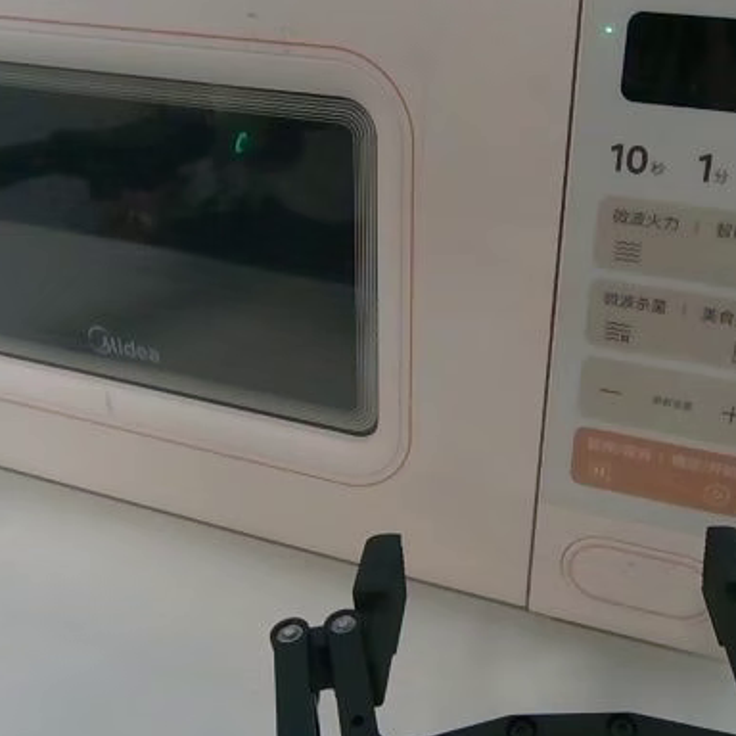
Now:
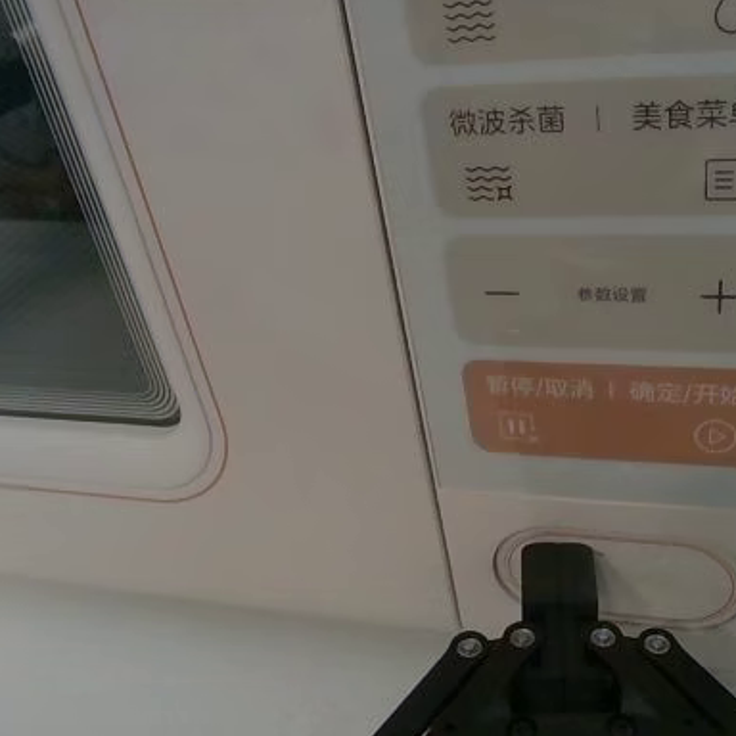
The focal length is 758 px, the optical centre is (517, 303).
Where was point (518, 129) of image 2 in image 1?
[640, 307]
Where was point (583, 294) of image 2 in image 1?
[656, 400]
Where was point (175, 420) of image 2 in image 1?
[369, 432]
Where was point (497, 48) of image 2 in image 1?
[638, 267]
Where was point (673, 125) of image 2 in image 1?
[722, 321]
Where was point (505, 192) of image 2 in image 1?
[625, 338]
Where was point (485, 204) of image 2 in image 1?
[613, 342]
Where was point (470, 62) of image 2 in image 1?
[622, 270]
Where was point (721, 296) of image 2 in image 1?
[732, 414]
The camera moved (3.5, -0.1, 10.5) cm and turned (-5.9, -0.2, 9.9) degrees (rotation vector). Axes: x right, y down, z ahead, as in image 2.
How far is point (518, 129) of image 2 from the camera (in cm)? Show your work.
Match in image 1: (640, 307)
Lens distortion: small
Corrected for the turn = (640, 307) rotated by (5.9, 0.2, -9.9) degrees = (636, 207)
Parallax in x = 636 - 518 = 118 px
Pixels from centre = 636 - 517 = 119 px
Depth = (focal length × move right - pixels from centre × move ahead) / parallax = (758 × 3.5 - 119 × 10.5) / 118 = (2653 - 1249.5) / 118 = 1403.5 / 118 = 11.9 cm
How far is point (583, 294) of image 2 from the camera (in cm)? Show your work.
Match in image 1: (656, 400)
Lens distortion: small
Corrected for the turn = (656, 400) rotated by (5.9, 0.2, -9.9) degrees = (666, 296)
Parallax in x = 666 - 583 = 83 px
Pixels from centre = 666 - 517 = 149 px
Depth = (focal length × move right - pixels from centre × move ahead) / parallax = (758 × 3.5 - 149 × 10.5) / 83 = (2653 - 1564.5) / 83 = 1088.5 / 83 = 13.1 cm
